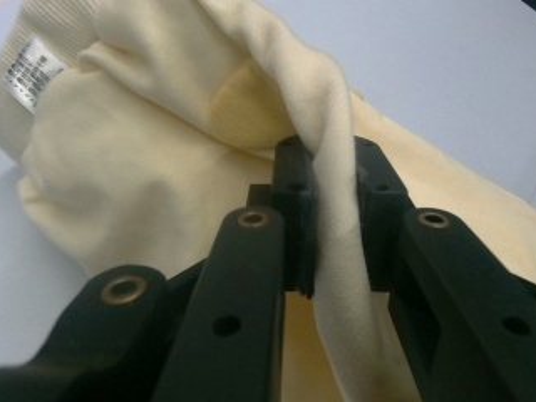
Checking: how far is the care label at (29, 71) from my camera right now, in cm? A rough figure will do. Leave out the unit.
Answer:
13
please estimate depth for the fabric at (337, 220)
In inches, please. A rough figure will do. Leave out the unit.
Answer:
4
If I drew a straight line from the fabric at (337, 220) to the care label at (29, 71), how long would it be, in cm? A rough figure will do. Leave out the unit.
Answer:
13
